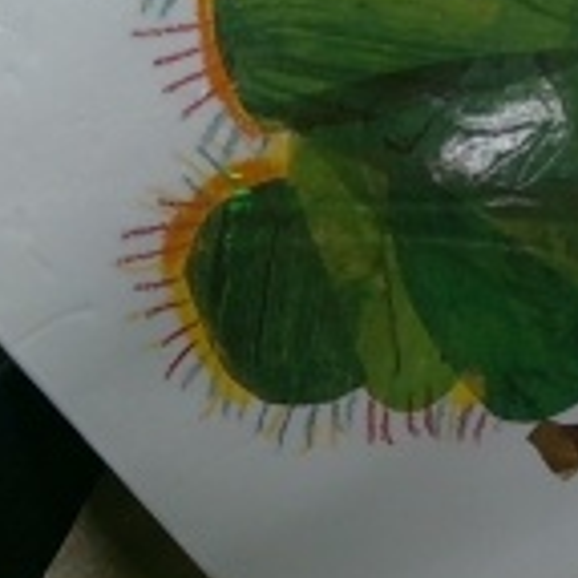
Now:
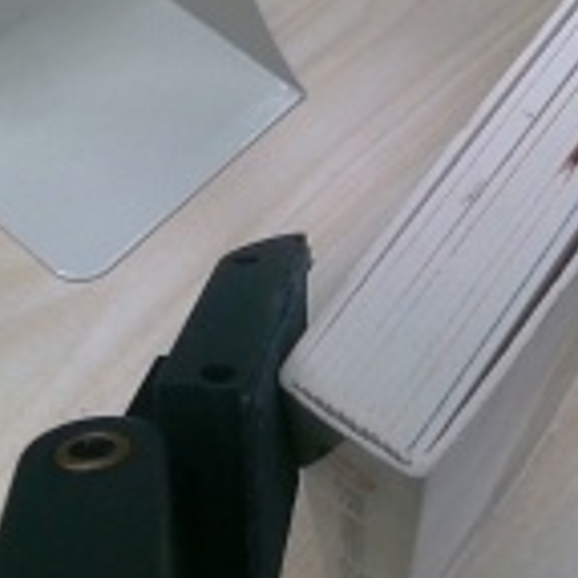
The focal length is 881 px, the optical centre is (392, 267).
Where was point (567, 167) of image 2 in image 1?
out of view
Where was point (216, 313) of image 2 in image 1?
on the gripper
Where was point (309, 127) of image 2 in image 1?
out of view
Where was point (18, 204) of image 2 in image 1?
out of view
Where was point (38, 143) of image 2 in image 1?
out of view
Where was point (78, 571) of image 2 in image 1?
on the gripper
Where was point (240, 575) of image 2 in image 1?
on the gripper
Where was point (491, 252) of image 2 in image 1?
out of view
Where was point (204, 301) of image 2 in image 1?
on the gripper
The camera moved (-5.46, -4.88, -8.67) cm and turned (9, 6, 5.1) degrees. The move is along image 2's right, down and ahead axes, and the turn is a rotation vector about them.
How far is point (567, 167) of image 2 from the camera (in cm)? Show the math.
In image 1: out of view, so can't triangulate
Depth by eye ≈ 10.2 cm
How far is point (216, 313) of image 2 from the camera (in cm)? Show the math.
In image 1: it moves with the camera, so can't triangulate
Depth by eye ≈ 8.9 cm
